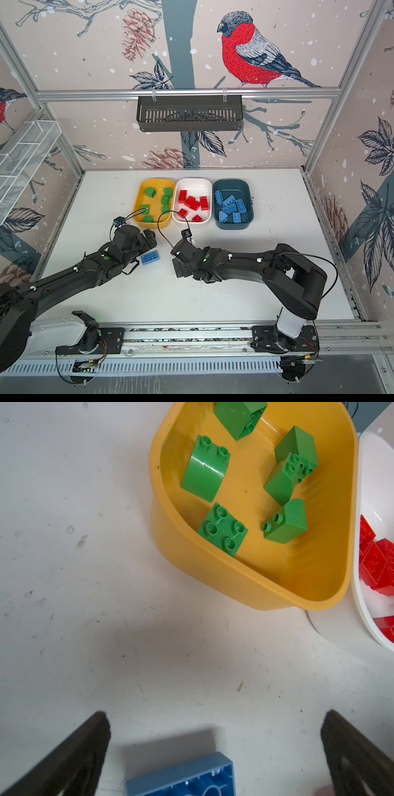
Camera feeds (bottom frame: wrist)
> What move in the plane perpendicular to the gripper's axis makes the tool tip face the blue brick near (184, 777) head-on?
left 0.7 inches and down 2.5 inches
> Along the gripper's pointing direction, how far is the fingertip plane from the blue brick near (184, 777)?
0.4 inches
